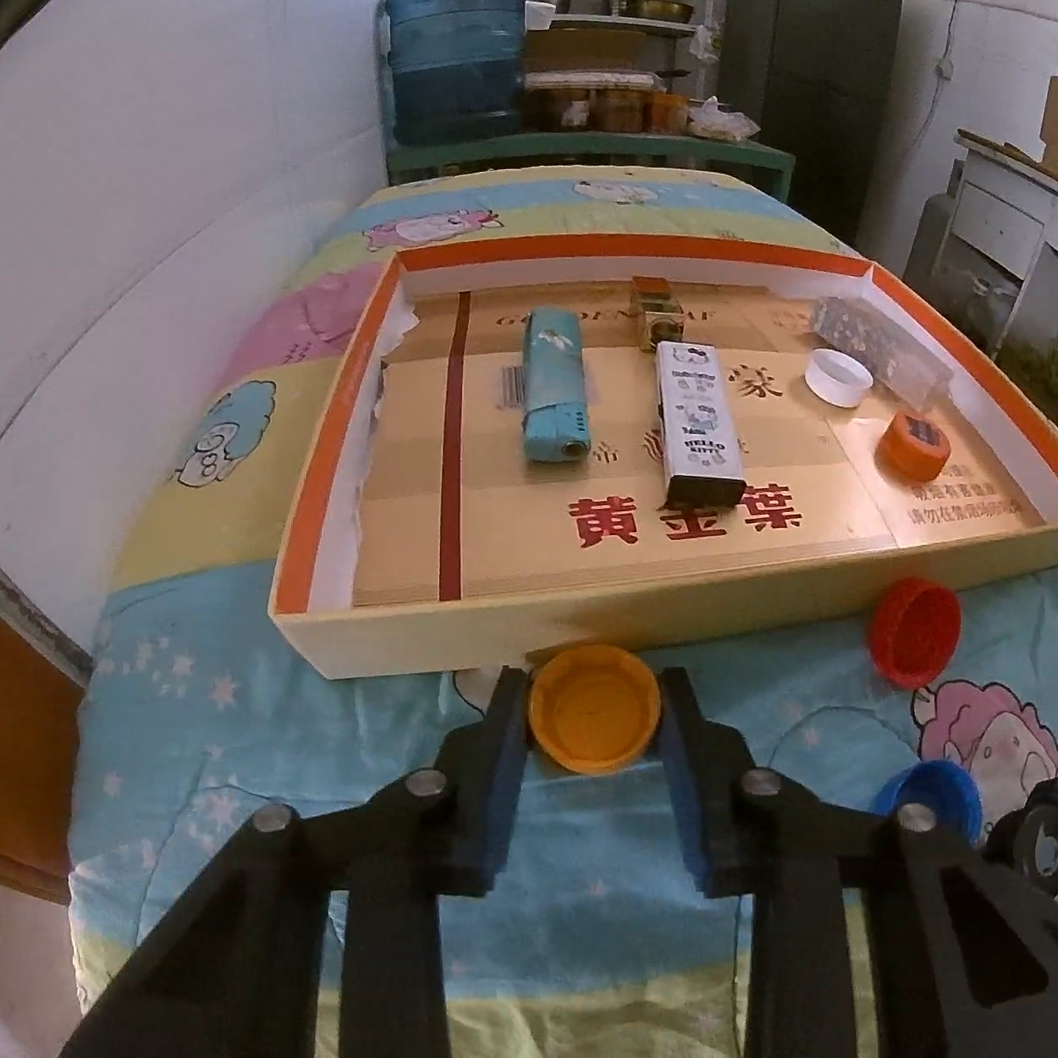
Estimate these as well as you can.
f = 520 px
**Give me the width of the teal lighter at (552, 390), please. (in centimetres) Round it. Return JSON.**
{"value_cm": 2}

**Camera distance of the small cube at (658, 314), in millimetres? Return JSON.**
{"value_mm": 200}

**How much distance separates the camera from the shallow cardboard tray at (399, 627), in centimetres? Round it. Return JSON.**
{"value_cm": 10}

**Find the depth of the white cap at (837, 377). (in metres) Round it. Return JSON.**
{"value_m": 0.20}

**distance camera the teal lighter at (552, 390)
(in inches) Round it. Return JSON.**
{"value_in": 7}

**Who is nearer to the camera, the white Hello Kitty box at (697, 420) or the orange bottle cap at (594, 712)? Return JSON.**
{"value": "orange bottle cap"}

